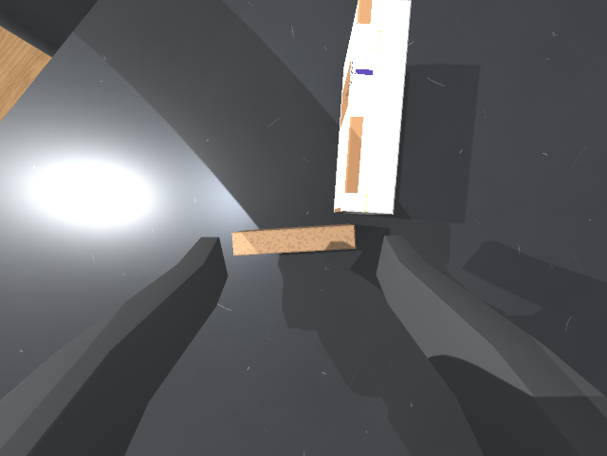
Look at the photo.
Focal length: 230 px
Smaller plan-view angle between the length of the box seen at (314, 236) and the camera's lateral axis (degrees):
4 degrees
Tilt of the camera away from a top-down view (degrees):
4 degrees
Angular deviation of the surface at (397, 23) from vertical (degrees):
90 degrees
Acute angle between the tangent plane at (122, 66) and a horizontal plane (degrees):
0 degrees
